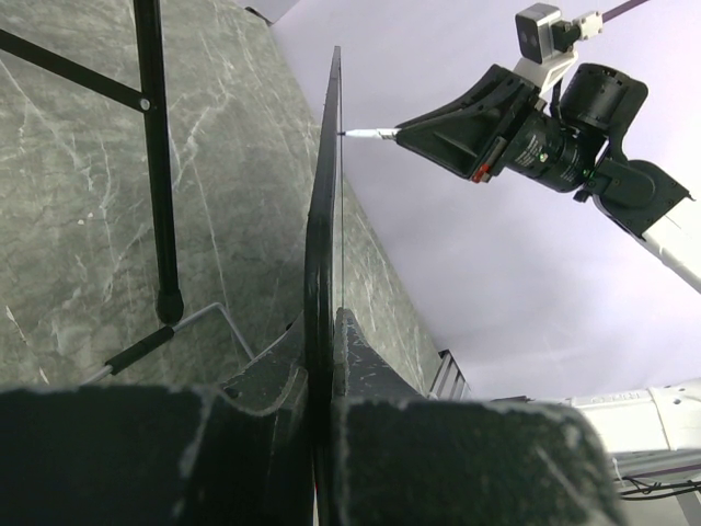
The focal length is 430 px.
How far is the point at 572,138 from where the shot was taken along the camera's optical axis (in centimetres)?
41.7

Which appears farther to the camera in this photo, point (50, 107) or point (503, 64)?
point (503, 64)

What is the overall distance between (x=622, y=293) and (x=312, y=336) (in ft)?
2.424

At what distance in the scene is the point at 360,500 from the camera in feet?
0.098

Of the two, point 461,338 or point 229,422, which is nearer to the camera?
point 229,422

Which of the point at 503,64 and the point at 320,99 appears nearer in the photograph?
the point at 503,64

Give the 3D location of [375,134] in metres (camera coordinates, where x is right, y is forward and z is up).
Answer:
(0.025, 0.408, 0.125)

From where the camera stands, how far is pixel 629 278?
678 mm

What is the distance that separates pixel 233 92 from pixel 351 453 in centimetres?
60.6

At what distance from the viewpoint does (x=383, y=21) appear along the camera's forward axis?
73.5 centimetres

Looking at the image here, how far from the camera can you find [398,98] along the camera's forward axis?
75.3 centimetres

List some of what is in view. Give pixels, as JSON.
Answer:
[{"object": "whiteboard", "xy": [325, 197]}]

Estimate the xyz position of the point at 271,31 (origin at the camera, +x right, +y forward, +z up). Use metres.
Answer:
(-0.148, 0.807, 0.445)

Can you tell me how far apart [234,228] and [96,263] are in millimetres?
162

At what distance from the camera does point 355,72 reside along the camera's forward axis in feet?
2.531

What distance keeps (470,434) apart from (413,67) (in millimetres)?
791

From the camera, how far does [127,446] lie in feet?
0.105

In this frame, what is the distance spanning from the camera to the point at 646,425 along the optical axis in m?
0.435
